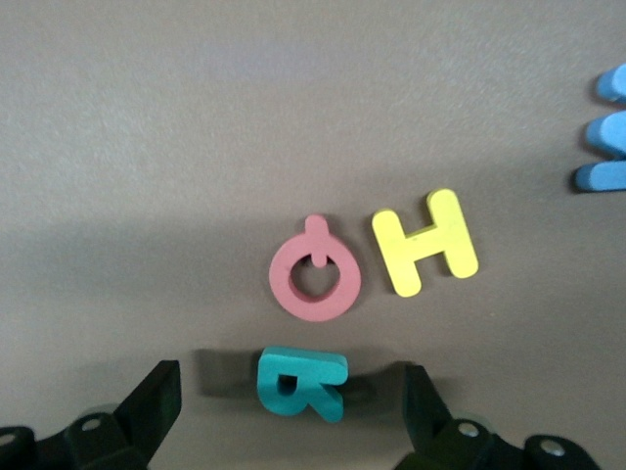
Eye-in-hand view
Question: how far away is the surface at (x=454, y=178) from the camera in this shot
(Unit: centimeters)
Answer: The camera is 13.0 cm from the surface at (x=454, y=178).

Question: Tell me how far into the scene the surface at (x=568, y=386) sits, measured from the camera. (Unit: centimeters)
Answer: Somewhere near 13.9 cm.

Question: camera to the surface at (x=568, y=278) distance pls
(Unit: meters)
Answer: About 0.132 m.

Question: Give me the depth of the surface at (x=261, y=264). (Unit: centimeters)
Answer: Roughly 14.2 cm from the viewpoint.

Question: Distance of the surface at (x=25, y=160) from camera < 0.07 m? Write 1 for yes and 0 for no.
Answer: 0

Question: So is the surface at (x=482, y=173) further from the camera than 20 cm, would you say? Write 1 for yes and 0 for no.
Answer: 0

